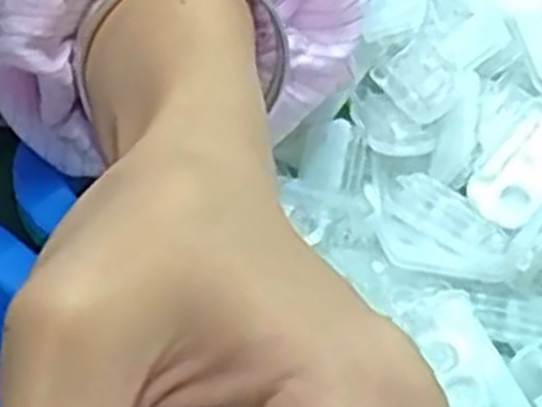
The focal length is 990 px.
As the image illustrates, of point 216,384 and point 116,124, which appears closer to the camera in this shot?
point 216,384

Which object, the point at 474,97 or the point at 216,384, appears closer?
the point at 216,384

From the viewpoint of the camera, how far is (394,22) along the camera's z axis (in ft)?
1.108

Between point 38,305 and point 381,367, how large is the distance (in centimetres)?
5.1

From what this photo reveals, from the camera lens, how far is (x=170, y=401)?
0.480 ft

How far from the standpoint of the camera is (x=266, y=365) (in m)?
0.135

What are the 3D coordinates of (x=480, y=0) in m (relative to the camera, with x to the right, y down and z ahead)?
(0.069, -0.067, 0.329)

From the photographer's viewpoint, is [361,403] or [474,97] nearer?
[361,403]

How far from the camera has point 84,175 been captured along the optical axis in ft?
0.927

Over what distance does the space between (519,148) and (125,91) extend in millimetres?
120

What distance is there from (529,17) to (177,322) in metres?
0.212

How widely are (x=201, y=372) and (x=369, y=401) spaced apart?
25 millimetres

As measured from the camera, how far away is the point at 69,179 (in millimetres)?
285

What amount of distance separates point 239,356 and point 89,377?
0.022 m

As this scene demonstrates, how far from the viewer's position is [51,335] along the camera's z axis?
0.142m

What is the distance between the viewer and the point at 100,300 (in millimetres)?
146

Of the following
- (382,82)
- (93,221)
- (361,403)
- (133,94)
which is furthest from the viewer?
(382,82)

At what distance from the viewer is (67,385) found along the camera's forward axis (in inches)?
5.53

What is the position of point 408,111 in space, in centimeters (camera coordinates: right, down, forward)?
(4.3, -2.9, 31.1)

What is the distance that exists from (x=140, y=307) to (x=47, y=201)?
14.4cm

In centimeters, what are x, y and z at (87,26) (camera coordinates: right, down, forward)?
(-5.0, -4.8, 26.5)

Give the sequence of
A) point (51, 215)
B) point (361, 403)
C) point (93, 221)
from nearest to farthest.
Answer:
point (361, 403)
point (93, 221)
point (51, 215)

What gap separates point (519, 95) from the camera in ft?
0.995
